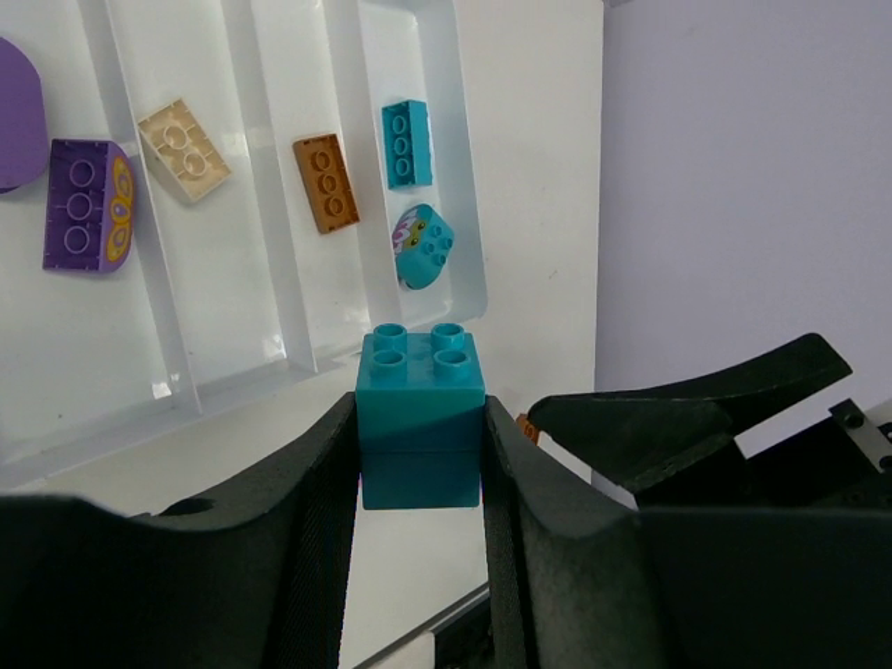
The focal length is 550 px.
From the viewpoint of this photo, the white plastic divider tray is 34.5 cm away.
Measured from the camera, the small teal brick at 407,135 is 42.9 cm away.
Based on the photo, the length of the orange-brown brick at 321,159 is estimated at 6.4 cm.
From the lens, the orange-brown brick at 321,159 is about 38.0 cm away.
